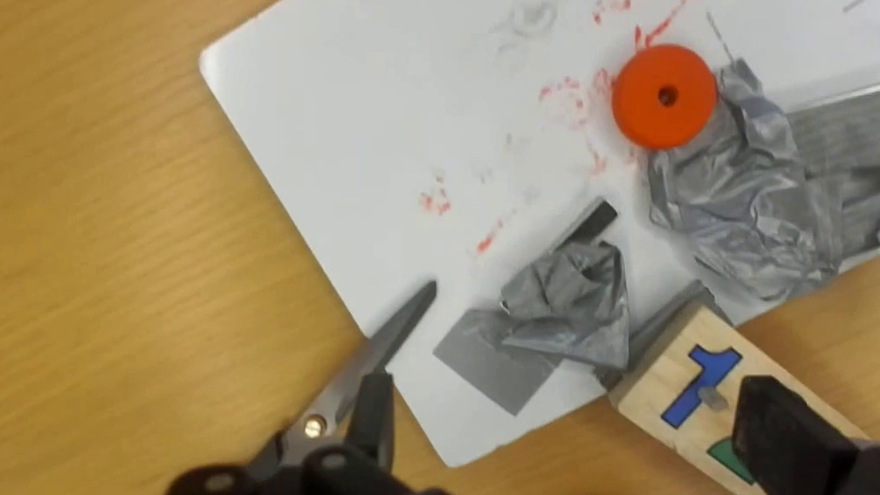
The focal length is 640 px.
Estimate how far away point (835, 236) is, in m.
0.248
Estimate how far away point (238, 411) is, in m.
0.291
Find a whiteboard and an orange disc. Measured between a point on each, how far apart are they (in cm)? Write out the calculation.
Whiteboard: at (414, 101), depth ≈ 25.2 cm
Orange disc: at (666, 92), depth ≈ 24.4 cm
Gap in the image plane ≈ 9.6 cm
Depth gap = 25.2 - 24.4 = 0.8 cm
Distance = sqrt(gap in the image plane^2 + depth gap^2) = sqrt(9.6^2 + 0.8^2) = 9.6 cm
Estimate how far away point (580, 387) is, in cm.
28.2
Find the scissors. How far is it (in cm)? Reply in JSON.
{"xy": [371, 433], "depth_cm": 12.7}
